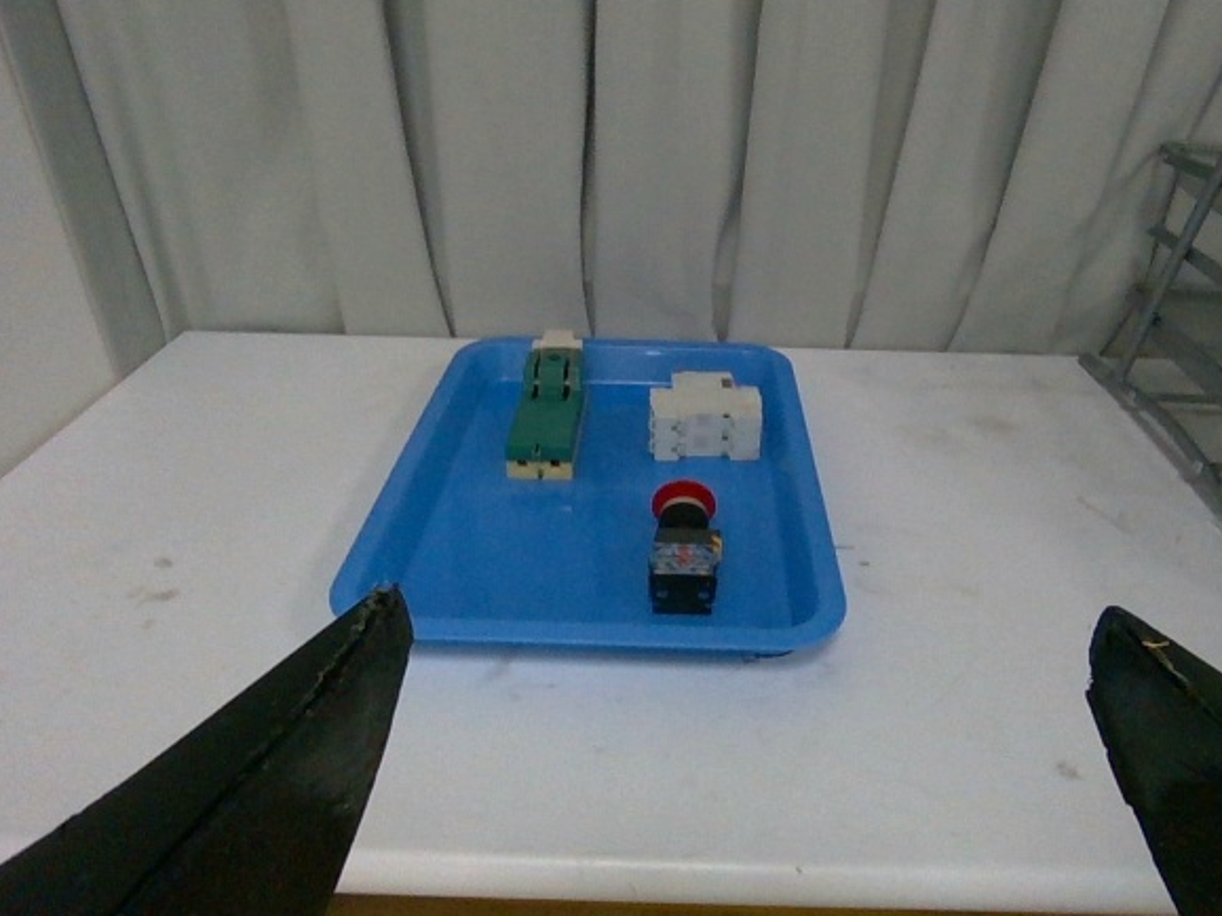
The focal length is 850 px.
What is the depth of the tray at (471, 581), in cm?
50.5
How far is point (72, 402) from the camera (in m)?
0.622
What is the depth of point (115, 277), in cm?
65.9
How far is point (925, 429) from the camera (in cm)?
62.5
